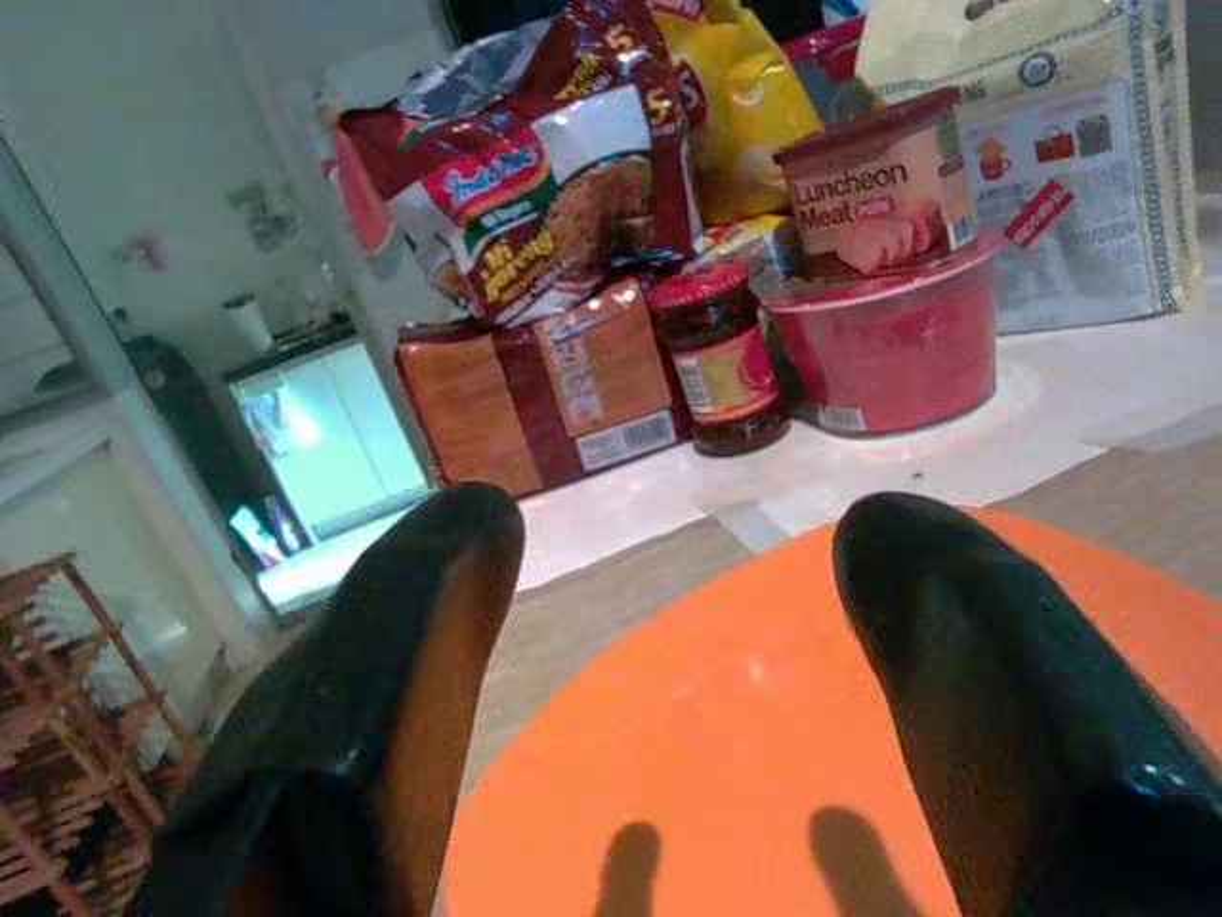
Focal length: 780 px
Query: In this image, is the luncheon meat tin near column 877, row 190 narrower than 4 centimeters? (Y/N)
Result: N
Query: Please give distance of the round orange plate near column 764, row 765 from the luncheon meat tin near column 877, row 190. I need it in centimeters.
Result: 29.5
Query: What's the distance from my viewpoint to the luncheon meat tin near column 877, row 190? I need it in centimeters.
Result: 39.7
